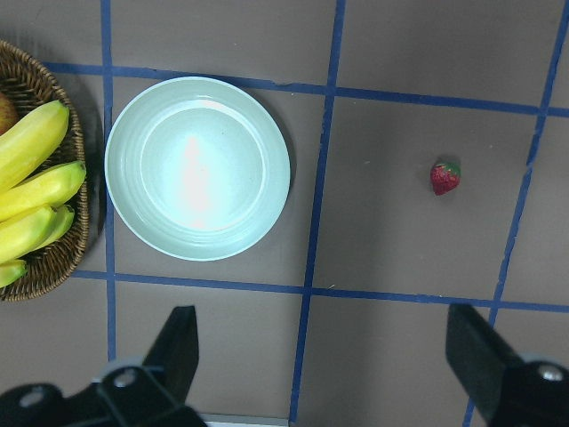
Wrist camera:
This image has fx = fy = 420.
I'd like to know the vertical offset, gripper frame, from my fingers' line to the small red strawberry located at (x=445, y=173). 0.019 m up
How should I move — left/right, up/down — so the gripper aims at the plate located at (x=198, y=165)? 0.121 m to the left, 0.027 m up
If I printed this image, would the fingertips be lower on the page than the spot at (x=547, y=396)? no
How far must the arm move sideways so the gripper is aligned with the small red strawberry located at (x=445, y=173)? 0.149 m to the right
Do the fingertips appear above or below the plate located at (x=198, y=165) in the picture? below
